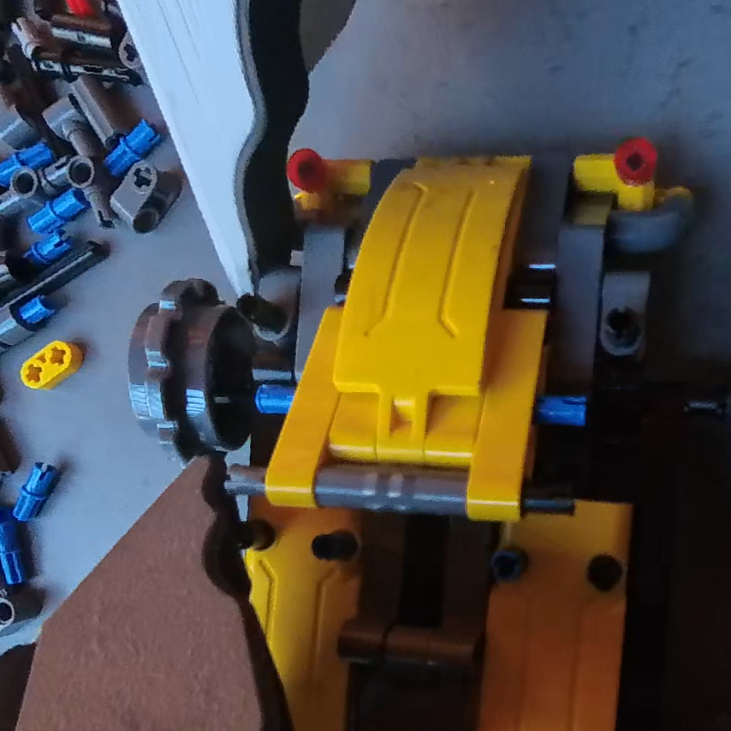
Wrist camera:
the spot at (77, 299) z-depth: 20.1 centimeters
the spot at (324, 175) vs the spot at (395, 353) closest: the spot at (395, 353)
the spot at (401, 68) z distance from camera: 17.5 centimeters
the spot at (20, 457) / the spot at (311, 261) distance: 10.9 centimeters
